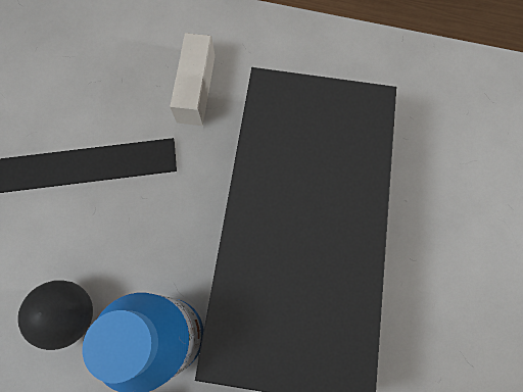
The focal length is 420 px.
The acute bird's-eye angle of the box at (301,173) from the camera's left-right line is 81 deg.
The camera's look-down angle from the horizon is 74 deg.
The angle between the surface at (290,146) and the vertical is 90 deg.
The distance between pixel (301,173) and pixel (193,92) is 10.5 cm.
